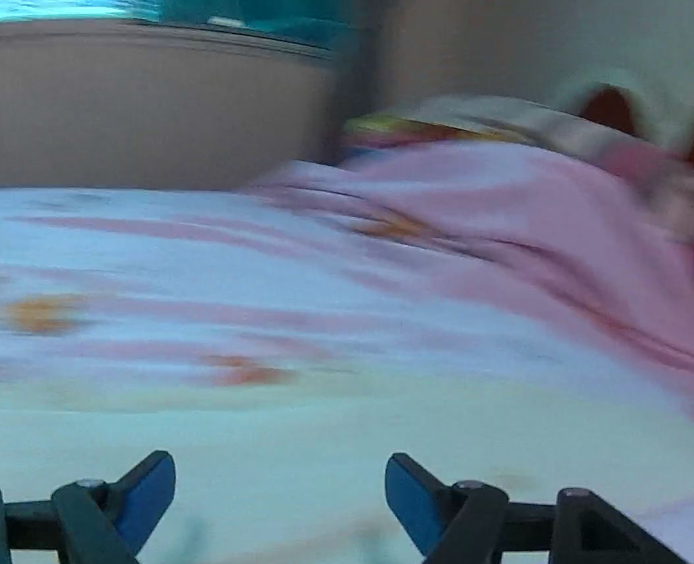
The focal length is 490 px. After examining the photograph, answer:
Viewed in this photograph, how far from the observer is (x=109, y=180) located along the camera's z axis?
4.764 ft

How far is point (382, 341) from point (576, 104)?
1089 millimetres

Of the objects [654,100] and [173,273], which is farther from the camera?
[654,100]

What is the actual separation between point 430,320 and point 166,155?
52.31 inches

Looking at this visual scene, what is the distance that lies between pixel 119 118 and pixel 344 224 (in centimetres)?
108.4

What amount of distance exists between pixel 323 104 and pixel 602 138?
44.37 inches

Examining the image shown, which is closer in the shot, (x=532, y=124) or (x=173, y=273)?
(x=173, y=273)

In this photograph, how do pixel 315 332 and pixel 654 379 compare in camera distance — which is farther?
pixel 654 379

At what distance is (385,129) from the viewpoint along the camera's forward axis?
89.7cm

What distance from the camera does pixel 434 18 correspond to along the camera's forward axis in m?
1.724

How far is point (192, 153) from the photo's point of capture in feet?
5.075

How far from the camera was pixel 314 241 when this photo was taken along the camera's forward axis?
65.7 cm

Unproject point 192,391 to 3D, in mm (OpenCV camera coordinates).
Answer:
(-93, 65, 280)

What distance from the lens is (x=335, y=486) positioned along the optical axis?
0.739ft

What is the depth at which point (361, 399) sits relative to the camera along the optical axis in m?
0.307

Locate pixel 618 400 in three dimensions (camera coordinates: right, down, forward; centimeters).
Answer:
(24.8, 9.6, 38.3)

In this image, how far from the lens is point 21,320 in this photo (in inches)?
12.53

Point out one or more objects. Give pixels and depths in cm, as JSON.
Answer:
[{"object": "pink floral bedspread", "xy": [97, 268], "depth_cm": 44.6}, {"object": "small pale yellow garment", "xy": [177, 426], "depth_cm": 24.6}]
